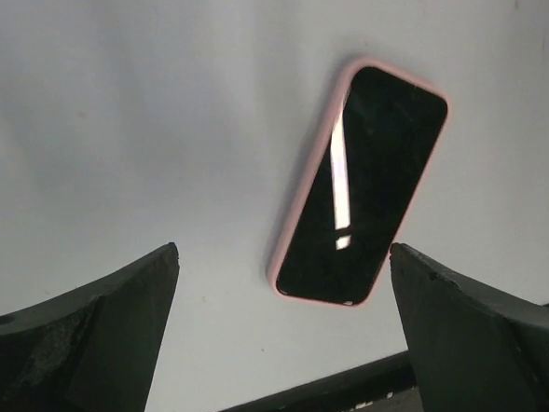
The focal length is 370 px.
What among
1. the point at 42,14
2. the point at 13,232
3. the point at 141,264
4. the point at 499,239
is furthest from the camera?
the point at 499,239

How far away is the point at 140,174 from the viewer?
0.623 feet

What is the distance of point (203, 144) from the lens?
0.194 metres

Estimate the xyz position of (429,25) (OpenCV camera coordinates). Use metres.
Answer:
(0.089, -0.103, 0.205)

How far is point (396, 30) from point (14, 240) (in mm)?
229

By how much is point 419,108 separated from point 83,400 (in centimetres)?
20.7

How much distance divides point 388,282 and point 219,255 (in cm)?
12.6

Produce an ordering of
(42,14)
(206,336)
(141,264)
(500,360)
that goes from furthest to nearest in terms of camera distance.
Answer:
(206,336)
(42,14)
(141,264)
(500,360)

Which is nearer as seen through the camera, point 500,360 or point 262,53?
point 500,360

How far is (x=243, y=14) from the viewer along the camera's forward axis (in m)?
0.178

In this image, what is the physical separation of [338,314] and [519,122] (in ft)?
0.604

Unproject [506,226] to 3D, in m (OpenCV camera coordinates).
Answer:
(0.181, 0.016, 0.275)

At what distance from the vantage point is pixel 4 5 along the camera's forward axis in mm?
154

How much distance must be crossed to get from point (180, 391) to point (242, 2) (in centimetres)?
23.6

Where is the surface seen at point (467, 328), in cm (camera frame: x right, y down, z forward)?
(4.6, 2.9, 8.4)

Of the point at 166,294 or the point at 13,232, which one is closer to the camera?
the point at 166,294

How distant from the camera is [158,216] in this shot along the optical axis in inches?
7.87

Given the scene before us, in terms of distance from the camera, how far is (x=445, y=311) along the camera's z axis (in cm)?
9.6

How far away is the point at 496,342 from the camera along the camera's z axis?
7.2cm

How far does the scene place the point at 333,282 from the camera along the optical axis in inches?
9.22

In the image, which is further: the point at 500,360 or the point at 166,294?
the point at 166,294

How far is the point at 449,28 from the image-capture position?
0.685 feet

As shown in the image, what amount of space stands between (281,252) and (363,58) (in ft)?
0.396
